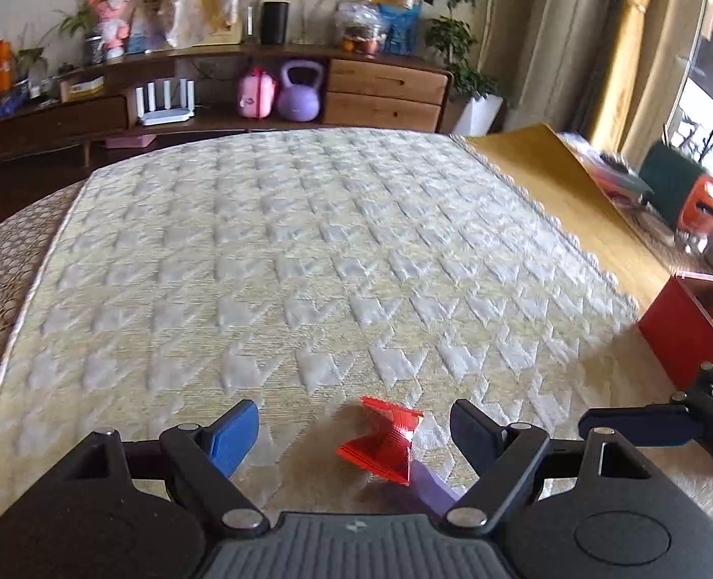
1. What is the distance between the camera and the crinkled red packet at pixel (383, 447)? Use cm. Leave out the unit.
15.9
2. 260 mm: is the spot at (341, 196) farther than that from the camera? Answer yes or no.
yes
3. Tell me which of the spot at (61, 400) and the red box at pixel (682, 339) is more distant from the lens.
red box at pixel (682, 339)
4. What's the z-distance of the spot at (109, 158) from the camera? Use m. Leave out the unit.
1.424
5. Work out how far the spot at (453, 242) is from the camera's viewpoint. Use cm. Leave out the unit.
33.4
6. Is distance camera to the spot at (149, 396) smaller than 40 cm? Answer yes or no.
yes
